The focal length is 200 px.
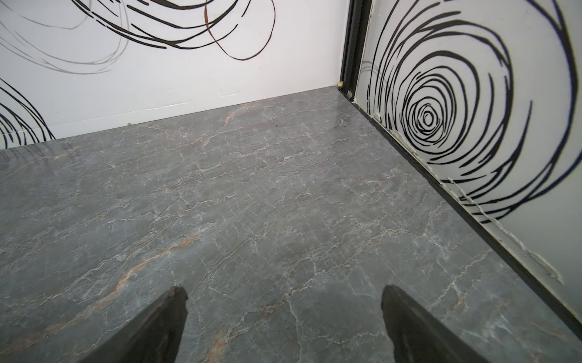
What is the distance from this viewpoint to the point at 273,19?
367 millimetres

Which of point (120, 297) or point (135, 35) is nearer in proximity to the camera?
point (120, 297)

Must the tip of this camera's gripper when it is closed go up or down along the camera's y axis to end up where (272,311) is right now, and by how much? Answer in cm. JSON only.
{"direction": "down", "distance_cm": 4.9}

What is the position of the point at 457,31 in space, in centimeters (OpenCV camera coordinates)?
(20.4, -16.4, 23.8)

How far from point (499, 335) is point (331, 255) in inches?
4.96

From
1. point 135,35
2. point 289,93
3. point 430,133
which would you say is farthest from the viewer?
point 289,93

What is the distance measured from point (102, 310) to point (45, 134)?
0.432 meters

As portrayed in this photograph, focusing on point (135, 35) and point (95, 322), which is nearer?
point (95, 322)

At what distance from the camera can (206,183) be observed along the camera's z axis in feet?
0.864

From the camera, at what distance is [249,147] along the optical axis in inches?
12.09

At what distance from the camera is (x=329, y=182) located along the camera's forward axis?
25.3 centimetres

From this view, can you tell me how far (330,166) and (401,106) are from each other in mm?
188

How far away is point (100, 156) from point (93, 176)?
49mm

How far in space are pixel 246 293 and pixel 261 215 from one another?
75mm

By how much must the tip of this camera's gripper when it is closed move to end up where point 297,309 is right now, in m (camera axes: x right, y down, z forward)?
(0.012, 0.047, 0.069)

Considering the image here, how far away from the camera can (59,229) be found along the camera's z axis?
0.232 metres

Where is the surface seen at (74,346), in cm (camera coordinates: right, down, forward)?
(-16.3, 12.1, 15.7)

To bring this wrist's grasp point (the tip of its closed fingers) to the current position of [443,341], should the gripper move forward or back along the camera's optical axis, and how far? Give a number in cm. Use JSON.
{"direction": "back", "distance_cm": 3.4}

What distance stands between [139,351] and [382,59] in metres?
0.457

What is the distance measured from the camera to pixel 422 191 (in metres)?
0.234

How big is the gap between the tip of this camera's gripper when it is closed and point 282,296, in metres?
0.086

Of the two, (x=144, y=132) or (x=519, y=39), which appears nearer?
(x=519, y=39)

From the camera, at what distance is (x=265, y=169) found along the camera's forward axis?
0.273 m

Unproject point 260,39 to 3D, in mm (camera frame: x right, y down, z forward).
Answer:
(-45, -249, 383)

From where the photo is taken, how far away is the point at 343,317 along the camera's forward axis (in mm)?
159

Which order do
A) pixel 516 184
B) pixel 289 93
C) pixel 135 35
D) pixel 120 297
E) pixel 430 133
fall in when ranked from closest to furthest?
pixel 120 297, pixel 516 184, pixel 430 133, pixel 135 35, pixel 289 93

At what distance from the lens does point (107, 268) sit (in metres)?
0.197
